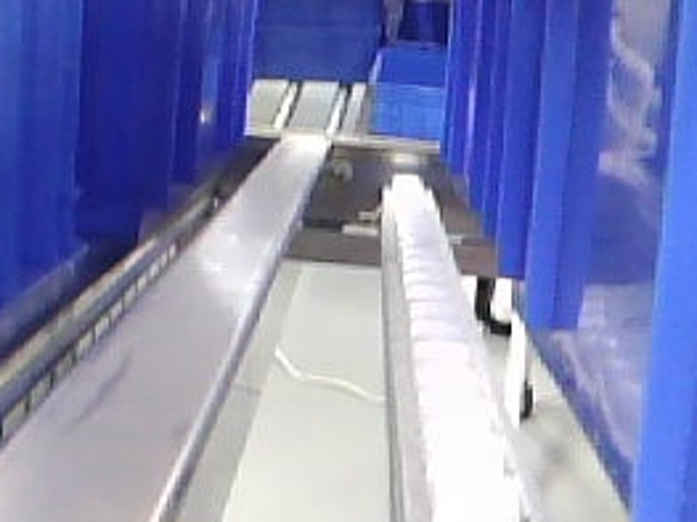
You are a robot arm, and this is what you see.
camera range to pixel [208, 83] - 0.787 m
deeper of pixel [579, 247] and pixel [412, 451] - pixel [579, 247]
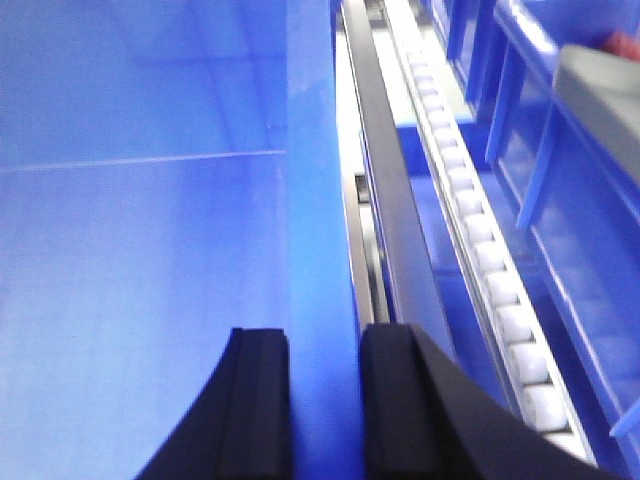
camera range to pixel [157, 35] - 0.253 m
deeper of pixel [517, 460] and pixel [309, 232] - pixel [309, 232]
